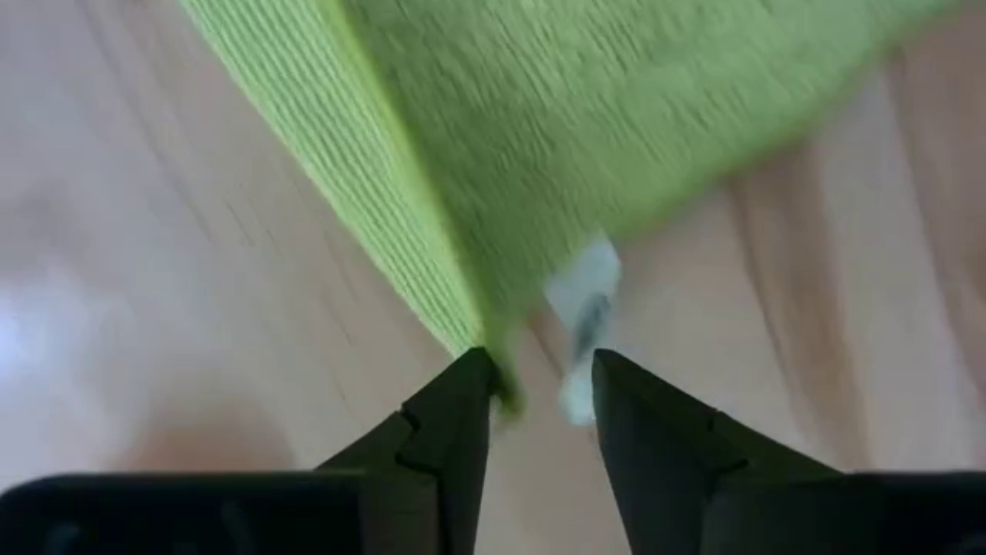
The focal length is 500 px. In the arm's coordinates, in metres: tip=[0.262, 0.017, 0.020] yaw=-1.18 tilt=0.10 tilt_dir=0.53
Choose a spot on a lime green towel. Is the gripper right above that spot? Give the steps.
Lime green towel: pixel (436, 117)
Spot straight below the gripper: (537, 335)
Gap right in the picture ≈ -0.025 m
Gap up in the picture ≈ 0.053 m
Picture right, in the arm's axes = (cos(yaw), sin(yaw)) = (cos(-1.18), sin(-1.18)) = (0.381, -0.925)
Picture up, in the arm's axes = (-sin(yaw), cos(yaw)) = (0.925, 0.381)
Move = gap right × picture right + gap up × picture up = -0.025 × (0.381, -0.925) + 0.053 × (0.925, 0.381) = (0.040, 0.043) m
New position = tip + move = (0.262, 0.017) + (0.040, 0.043) = (0.302, 0.060) m
Distance to move = √(0.040² + 0.043²) = 0.059 m
Lined up (within 0.02 m)? 0.059 ≥ 0.02, so no
